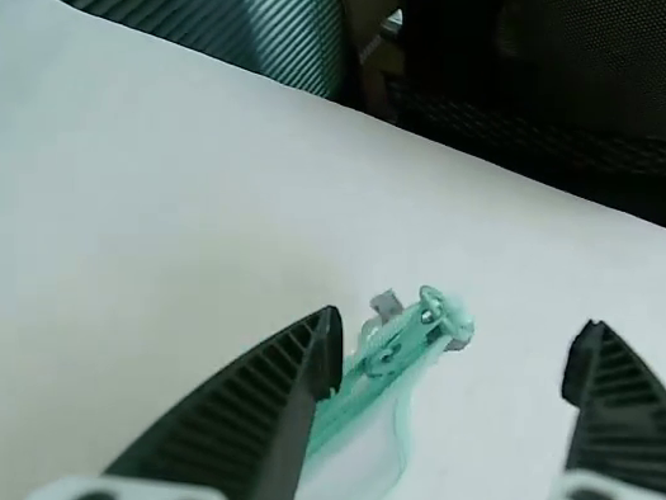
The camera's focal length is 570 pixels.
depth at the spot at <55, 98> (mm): 545
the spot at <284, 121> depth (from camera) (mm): 512
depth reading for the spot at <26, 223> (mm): 472
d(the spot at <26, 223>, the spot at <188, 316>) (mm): 163
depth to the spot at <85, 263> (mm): 448
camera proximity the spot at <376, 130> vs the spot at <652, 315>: spot at <652, 315>
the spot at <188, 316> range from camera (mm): 419
